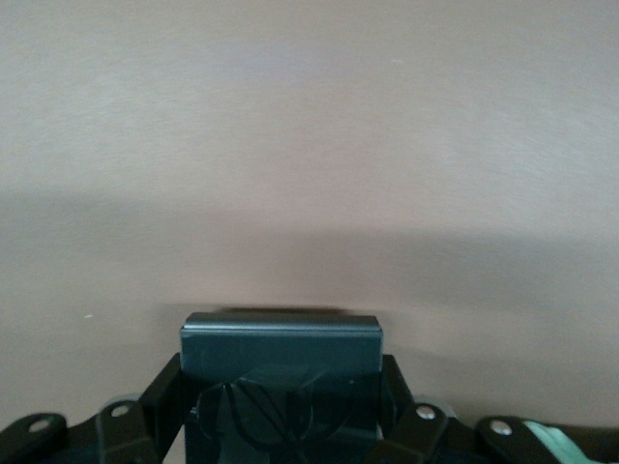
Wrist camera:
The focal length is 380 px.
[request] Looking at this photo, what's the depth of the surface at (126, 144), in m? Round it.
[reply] ~0.15 m
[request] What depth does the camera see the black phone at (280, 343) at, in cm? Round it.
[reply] ~13 cm
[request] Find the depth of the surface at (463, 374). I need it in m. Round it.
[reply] ~0.17 m
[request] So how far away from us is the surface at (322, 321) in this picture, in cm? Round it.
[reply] ~14 cm
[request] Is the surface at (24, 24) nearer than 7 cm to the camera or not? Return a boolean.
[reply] false
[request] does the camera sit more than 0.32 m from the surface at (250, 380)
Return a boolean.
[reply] false
